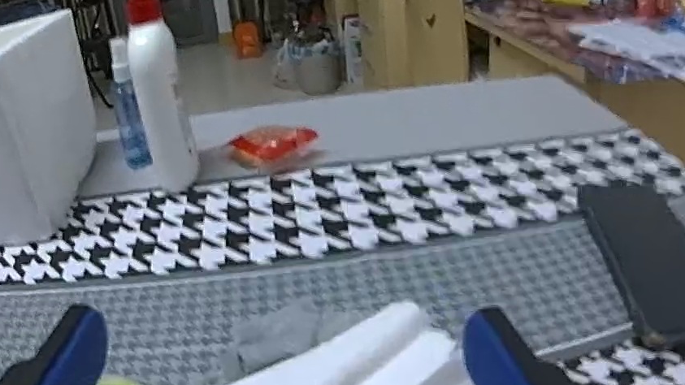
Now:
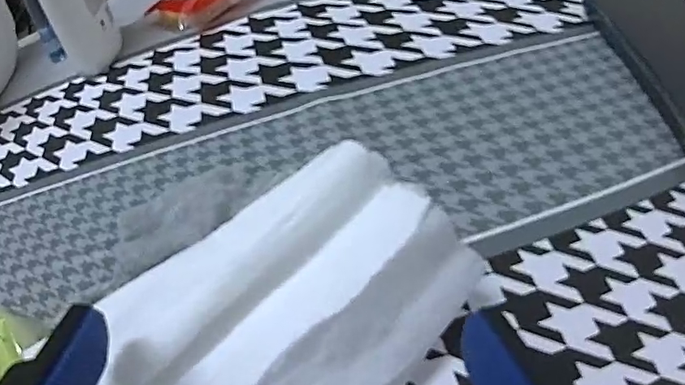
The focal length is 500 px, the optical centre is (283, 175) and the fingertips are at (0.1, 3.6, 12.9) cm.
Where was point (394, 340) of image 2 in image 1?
out of view
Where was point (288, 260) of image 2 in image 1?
[367, 370]
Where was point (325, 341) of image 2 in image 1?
out of view
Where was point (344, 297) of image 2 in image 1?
out of view
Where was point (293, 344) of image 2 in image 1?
out of view
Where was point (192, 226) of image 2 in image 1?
[294, 340]
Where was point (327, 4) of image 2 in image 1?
[377, 171]
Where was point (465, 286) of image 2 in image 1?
out of view
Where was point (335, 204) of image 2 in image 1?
[396, 339]
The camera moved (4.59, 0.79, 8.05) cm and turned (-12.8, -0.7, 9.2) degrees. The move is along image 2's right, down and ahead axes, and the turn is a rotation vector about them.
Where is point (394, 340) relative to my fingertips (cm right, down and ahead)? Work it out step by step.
Same point in image 1: out of view, so can't triangulate
Depth ≈ 12.4 cm
Right of the camera ≈ 2.9 cm
Down from the camera ≈ 4.3 cm
From the fingertips = (right, down, depth) - fingertips = (2.9, 4.3, 12.4) - (0.1, 3.6, 12.9) = (2.8, 0.7, -0.5) cm
If I closed now, would that point be between the fingertips? maybe
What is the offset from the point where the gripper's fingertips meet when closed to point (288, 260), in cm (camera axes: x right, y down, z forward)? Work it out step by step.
Same point in image 1: (367, 370)
Lens distortion: too large to triangulate
Depth ≈ 12.9 cm
Right of the camera = (x - centre x) * depth / focal length = (288 - 283) * 12.9 / 500 = 0.1 cm
Down from the camera = (y - centre y) * depth / focal length = (260 - 175) * 12.9 / 500 = 2.2 cm
From the fingertips = (right, down, depth) - fingertips = (0.1, 2.2, 12.9) - (0.1, 3.6, 12.9) = (0.0, -1.4, 0.0) cm
If I closed now, would that point be between the fingertips? maybe
